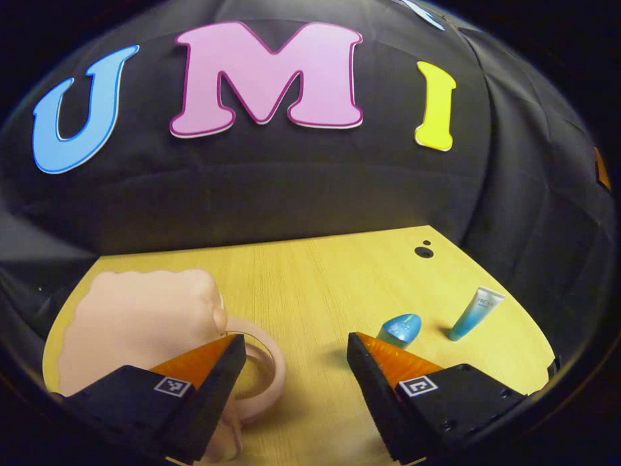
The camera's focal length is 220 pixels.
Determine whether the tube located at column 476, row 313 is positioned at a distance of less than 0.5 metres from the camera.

yes

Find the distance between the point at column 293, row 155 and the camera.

roughly 0.405 metres

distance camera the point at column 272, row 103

roughly 0.315 metres

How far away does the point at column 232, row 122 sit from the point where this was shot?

roughly 0.318 metres

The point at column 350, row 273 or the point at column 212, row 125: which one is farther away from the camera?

the point at column 350, row 273

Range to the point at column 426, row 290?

roughly 0.411 metres

